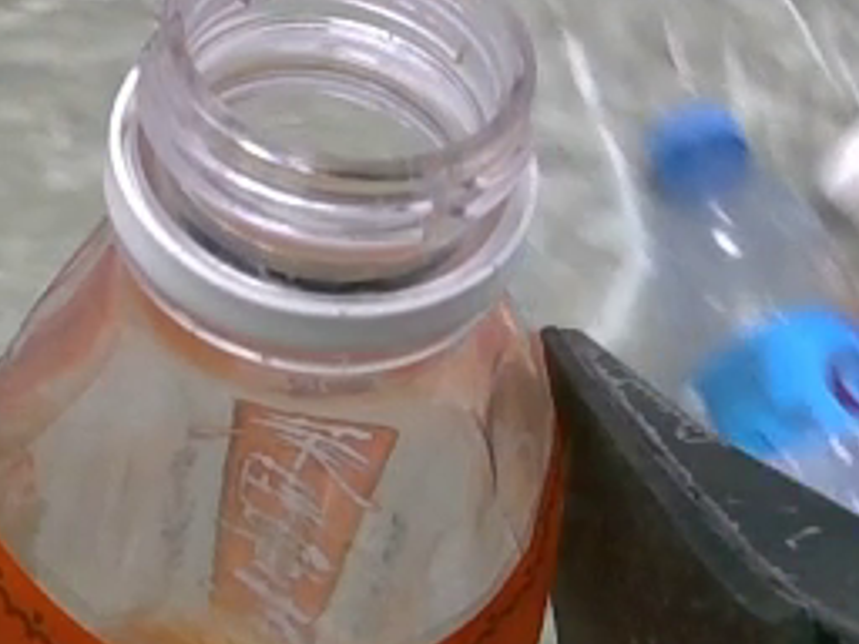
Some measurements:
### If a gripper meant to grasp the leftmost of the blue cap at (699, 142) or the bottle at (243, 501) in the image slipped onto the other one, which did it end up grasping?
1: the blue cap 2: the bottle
1

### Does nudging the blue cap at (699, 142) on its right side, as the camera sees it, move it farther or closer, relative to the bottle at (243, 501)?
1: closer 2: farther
1

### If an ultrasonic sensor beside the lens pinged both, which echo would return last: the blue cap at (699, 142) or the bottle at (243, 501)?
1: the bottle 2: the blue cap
2

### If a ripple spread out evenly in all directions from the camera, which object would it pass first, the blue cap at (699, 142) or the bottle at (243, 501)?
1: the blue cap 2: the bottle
2

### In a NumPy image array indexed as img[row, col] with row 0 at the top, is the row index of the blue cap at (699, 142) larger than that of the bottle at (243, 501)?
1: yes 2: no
2

